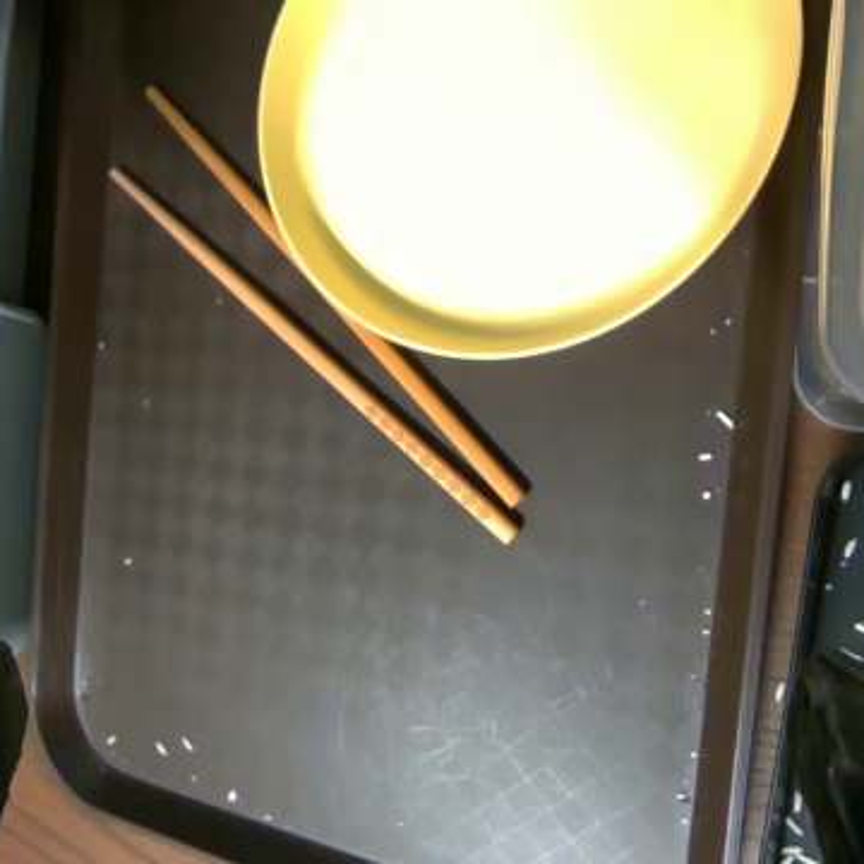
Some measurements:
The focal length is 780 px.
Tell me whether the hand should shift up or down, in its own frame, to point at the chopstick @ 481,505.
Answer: down
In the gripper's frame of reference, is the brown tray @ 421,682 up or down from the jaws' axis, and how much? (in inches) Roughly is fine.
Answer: 5 inches down
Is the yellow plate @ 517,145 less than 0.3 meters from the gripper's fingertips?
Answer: yes
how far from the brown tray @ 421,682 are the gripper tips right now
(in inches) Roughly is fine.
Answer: 8 inches
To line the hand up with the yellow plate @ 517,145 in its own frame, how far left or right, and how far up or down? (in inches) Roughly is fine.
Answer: 2 inches right and 2 inches up
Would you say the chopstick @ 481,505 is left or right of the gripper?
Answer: right
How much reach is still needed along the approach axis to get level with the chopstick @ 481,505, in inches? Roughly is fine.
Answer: 7 inches
